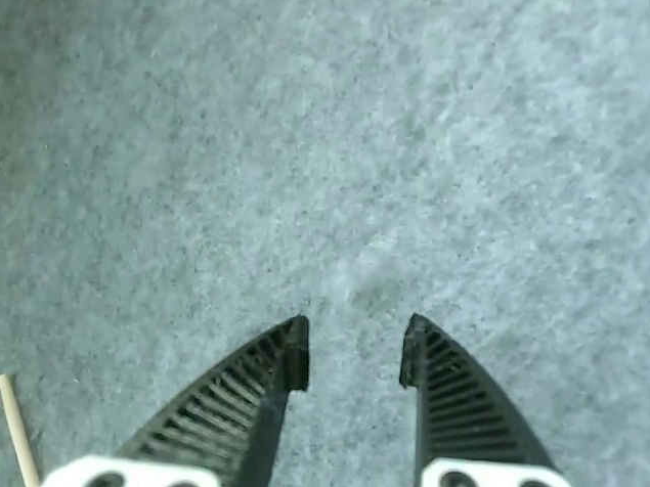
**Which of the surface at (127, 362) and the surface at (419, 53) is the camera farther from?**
the surface at (127, 362)

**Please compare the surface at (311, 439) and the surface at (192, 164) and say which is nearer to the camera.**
the surface at (311, 439)

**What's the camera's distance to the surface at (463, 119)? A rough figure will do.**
14 cm

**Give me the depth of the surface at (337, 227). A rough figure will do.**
16 cm

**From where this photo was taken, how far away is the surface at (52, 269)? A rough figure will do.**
23 cm

